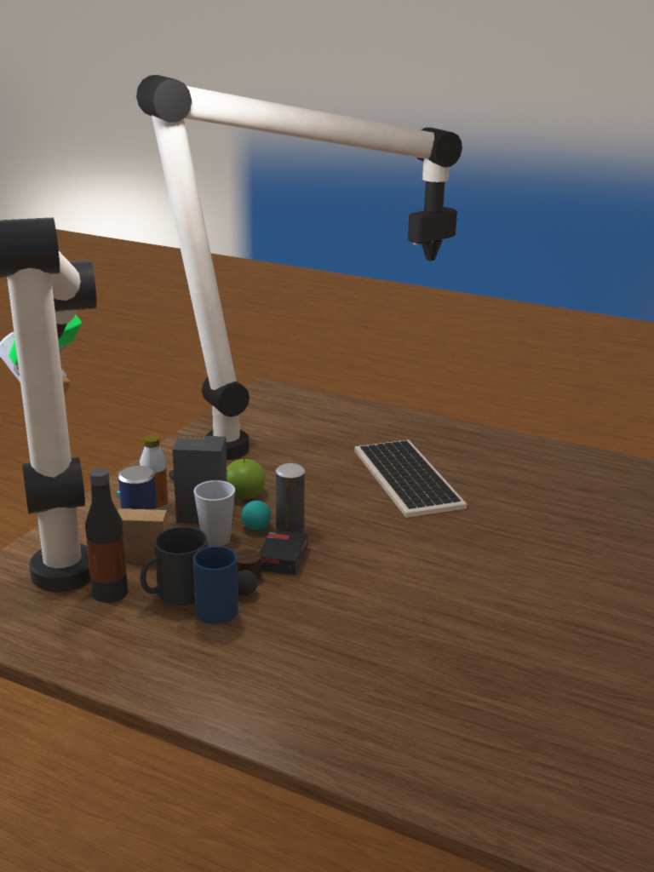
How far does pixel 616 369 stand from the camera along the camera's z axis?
5.037m

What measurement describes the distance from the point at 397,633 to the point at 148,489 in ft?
1.745

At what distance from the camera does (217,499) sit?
1731mm

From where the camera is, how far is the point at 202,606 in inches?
61.56

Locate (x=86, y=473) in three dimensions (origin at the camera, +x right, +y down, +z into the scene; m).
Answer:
(-0.963, 0.152, 3.881)

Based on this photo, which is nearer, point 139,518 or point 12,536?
point 139,518

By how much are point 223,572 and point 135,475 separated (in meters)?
0.332

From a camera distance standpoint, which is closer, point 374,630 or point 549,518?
point 374,630

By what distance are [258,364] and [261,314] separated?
80.5 centimetres

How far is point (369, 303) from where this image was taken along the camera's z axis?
19.501 feet

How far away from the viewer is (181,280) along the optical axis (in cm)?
629.8

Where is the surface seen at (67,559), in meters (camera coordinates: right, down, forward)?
(-0.440, 0.210, 1.645)

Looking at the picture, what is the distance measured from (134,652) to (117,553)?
0.172 meters

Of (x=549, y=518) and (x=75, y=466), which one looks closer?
(x=75, y=466)

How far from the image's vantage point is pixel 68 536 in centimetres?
162.8

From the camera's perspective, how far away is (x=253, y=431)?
7.316ft

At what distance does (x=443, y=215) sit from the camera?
2182 mm
